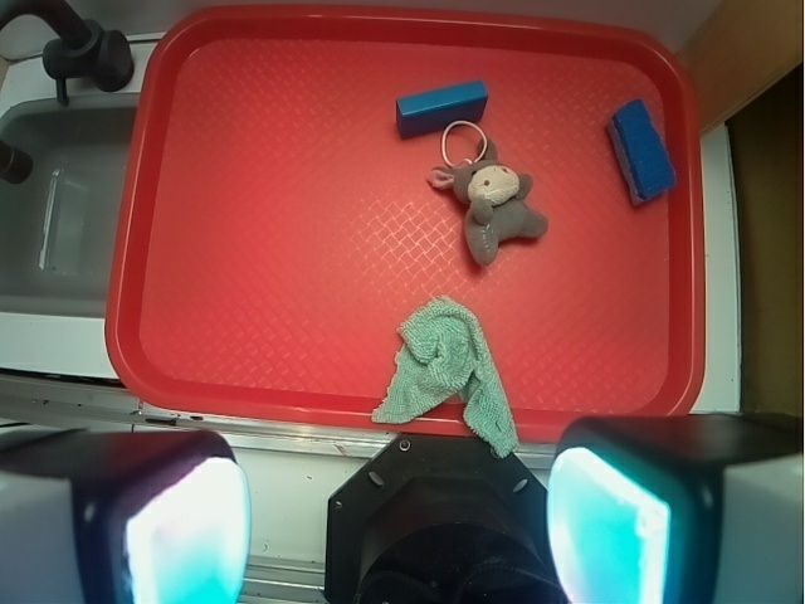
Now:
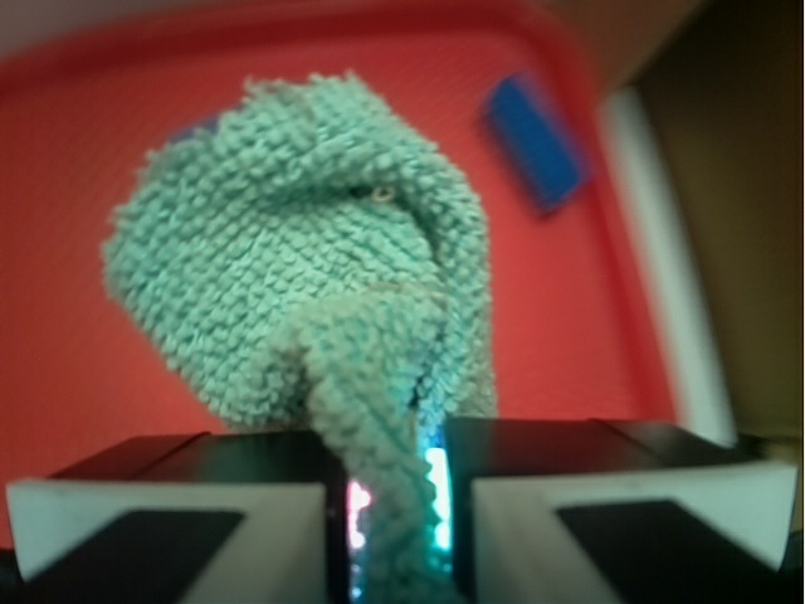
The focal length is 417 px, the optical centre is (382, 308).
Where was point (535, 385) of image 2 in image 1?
[594, 320]
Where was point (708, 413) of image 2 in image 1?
[722, 387]
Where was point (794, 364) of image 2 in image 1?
[802, 366]
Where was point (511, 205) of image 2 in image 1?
[610, 193]
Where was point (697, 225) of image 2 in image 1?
[755, 244]
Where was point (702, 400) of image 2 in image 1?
[721, 374]
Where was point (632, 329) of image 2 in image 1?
[677, 302]
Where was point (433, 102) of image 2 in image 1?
[571, 109]
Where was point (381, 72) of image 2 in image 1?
[539, 80]
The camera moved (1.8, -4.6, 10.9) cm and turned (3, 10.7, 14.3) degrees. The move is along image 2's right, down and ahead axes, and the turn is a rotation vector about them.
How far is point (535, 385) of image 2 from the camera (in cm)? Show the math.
In image 1: (594, 320)
Lens distortion: small
Without the rotation = (594, 320) rotated by (-3, -10.7, -14.3) degrees = (504, 300)
Parallax in y = 300 - 385 = -85 px
Pixels from centre = 300 - 308 = -8 px
Depth = (focal length * move down - pixels from centre * move ahead) / parallax = (417 * (-4.6) - (-8) * 10.9) / (-85) = (-1918.2 - (-87.2)) / (-85) = -1831 / (-85) = 21.5 cm
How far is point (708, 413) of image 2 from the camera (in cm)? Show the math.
In image 1: (722, 387)
Lens distortion: too large to triangulate
Depth by eye ≈ 23.5 cm
